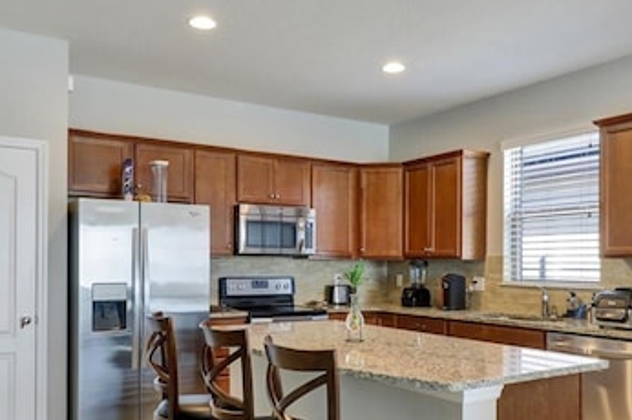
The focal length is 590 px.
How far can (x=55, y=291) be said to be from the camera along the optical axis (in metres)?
3.98

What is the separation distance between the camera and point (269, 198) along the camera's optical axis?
5503 millimetres

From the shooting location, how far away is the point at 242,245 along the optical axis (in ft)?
17.2

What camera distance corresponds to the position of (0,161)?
3850mm

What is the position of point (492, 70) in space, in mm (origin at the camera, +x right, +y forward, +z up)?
(1369, 4746, 1068)

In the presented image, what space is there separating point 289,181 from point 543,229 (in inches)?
90.3

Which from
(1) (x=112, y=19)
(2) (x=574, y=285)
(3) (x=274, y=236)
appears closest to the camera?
(1) (x=112, y=19)

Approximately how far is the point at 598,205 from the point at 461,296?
142cm

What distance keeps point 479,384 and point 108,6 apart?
303 cm

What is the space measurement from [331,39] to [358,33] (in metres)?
0.21

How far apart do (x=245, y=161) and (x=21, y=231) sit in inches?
82.2

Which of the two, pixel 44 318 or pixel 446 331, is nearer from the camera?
pixel 44 318

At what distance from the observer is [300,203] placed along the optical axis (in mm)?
5687

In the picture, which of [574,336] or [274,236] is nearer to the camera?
[574,336]

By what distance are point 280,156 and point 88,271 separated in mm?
2245

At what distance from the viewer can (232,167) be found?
17.5 ft

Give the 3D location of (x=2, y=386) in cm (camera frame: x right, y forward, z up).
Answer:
(-202, 372, -114)

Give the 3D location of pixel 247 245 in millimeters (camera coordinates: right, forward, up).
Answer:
(-610, 5274, -328)

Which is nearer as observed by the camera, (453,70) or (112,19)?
(112,19)

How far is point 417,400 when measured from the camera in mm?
2178

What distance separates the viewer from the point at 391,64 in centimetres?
466

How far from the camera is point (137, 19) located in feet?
12.5

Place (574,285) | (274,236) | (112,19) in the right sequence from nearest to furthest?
(112,19) → (574,285) → (274,236)
